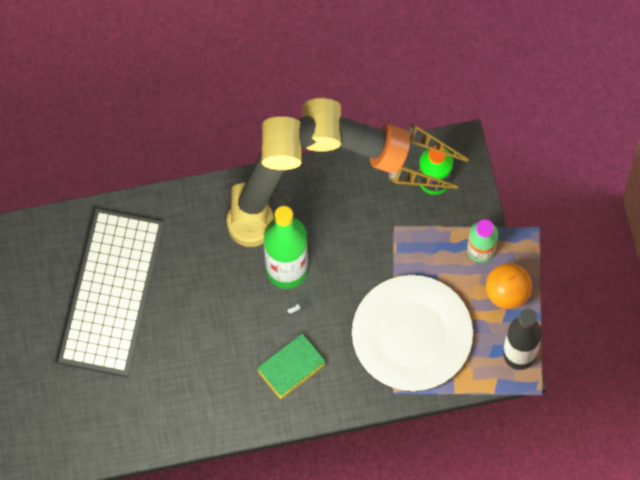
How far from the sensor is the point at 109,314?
485.9cm

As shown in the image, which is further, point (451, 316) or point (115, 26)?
point (115, 26)

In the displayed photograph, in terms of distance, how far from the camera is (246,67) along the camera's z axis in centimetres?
574.2

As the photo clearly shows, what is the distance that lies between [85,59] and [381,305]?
3.899ft

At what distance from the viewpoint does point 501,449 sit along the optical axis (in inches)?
215.25

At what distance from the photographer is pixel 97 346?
15.888 feet

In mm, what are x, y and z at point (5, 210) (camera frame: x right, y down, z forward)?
(-662, -62, 5640)

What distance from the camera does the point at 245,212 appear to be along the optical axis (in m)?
4.796

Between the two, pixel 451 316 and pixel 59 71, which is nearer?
pixel 451 316

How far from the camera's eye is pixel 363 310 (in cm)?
486.0

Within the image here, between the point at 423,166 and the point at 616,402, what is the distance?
89.5 centimetres

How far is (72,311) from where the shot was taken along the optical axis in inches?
191.50

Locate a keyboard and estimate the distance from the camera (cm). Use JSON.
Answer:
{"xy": [111, 293], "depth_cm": 487.2}

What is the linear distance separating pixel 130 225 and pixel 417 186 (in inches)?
21.03

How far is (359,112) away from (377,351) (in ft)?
3.233

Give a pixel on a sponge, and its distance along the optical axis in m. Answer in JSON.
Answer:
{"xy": [291, 366], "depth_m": 4.814}

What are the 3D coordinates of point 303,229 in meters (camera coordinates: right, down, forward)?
(-0.029, -0.019, 4.720)

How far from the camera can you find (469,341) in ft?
15.873

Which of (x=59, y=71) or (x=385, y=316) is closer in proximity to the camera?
(x=385, y=316)
